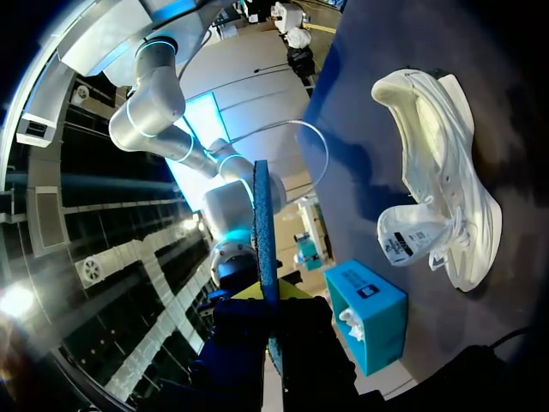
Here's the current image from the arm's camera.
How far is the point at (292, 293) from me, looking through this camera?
Around 90 mm
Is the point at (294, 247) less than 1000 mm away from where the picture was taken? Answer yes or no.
No
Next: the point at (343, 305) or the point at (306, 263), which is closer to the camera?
The point at (343, 305)
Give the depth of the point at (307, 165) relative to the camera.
Around 929 mm
